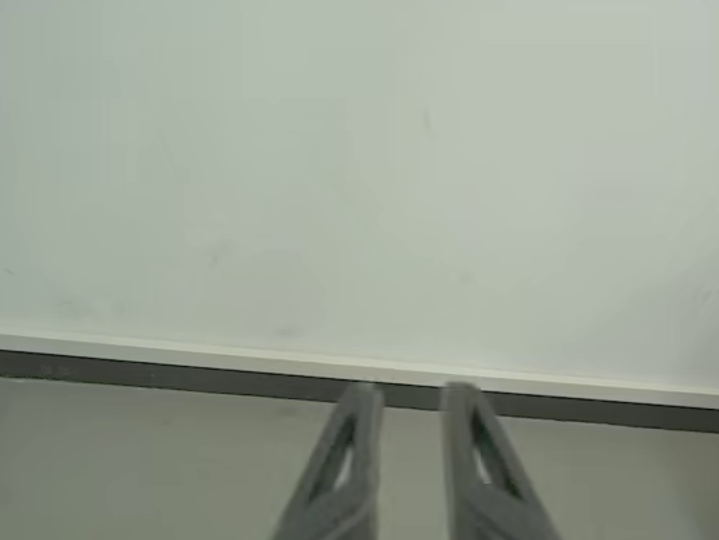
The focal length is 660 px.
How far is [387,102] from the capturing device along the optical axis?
2.153 feet

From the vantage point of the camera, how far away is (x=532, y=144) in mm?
672

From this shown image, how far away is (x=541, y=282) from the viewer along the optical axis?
748 mm

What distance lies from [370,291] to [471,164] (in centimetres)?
18.3

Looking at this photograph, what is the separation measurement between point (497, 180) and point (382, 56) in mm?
169

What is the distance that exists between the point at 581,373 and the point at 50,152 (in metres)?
0.651

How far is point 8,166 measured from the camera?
691 mm

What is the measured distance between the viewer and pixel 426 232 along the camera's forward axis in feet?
2.363

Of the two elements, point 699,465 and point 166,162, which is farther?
point 699,465

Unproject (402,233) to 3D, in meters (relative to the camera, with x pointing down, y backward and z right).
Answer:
(-0.038, -0.720, 0.047)

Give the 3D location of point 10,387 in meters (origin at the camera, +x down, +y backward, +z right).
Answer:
(0.144, -0.801, -0.425)

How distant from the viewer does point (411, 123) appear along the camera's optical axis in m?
0.666

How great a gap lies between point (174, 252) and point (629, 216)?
0.498 metres

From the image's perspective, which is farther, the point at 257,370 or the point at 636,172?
the point at 257,370

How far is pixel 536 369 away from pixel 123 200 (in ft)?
1.694

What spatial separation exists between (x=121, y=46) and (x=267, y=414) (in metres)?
0.432

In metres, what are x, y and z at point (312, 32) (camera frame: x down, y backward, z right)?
(-0.214, -0.628, -0.042)

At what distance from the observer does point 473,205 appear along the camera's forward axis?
704 millimetres

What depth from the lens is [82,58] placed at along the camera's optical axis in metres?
0.642

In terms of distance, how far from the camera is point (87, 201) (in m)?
0.708
